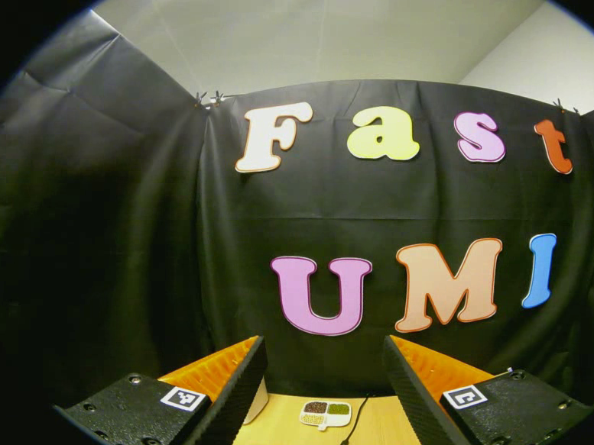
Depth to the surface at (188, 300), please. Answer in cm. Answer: 76.0
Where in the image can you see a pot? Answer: Not visible.
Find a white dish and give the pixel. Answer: (326, 412)
